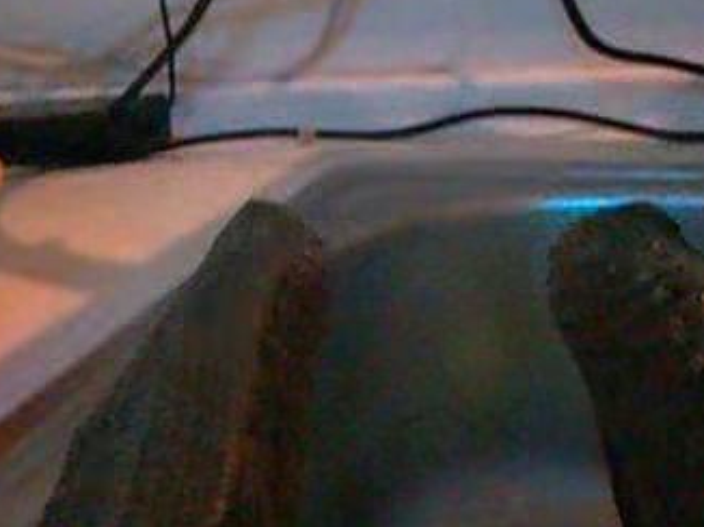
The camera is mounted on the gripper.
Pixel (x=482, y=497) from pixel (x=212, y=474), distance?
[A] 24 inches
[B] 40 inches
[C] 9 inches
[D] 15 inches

[D] 15 inches

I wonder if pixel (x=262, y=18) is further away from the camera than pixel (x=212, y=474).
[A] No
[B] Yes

[B] Yes

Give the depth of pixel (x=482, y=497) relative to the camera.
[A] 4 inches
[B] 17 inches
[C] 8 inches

[B] 17 inches

